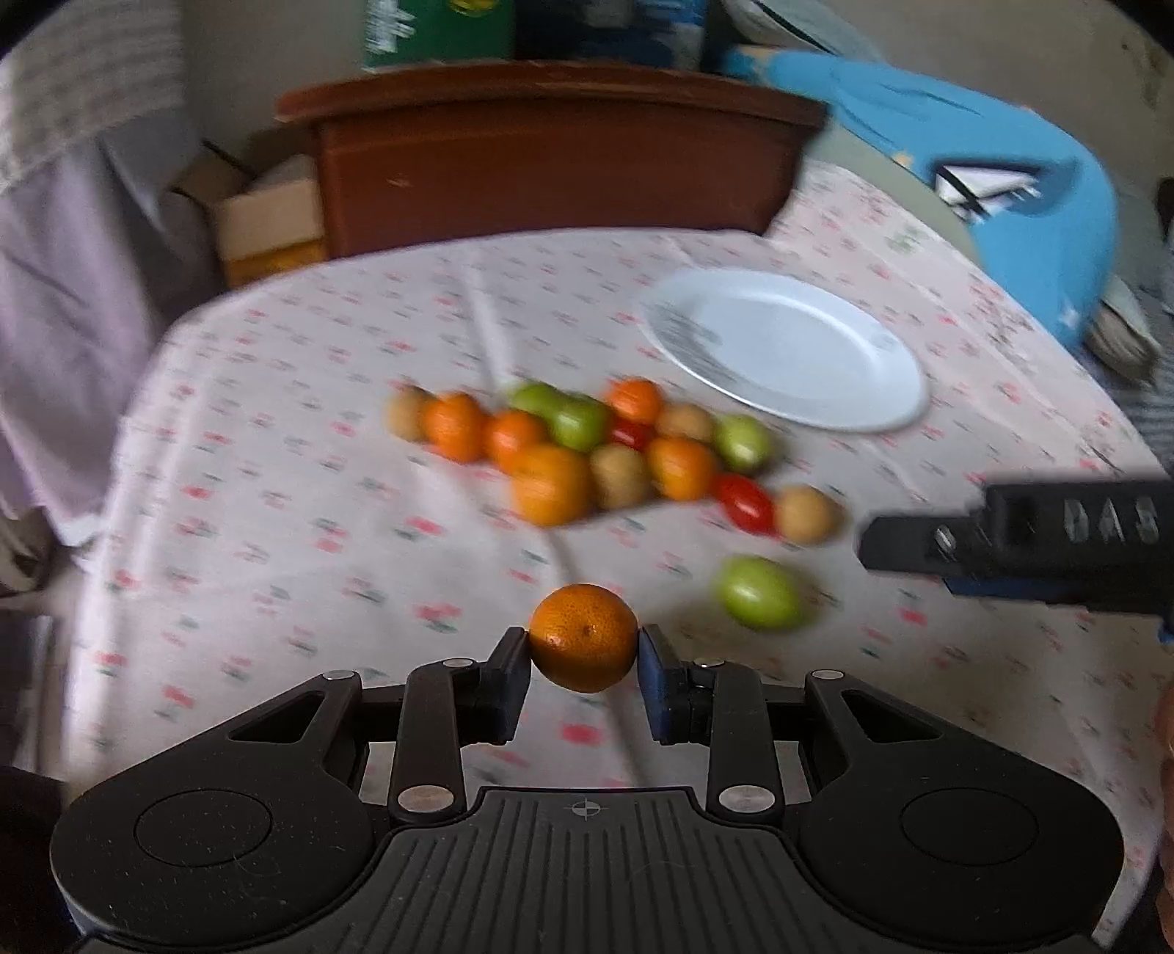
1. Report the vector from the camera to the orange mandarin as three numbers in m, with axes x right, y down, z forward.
(-0.001, 0.032, 0.133)
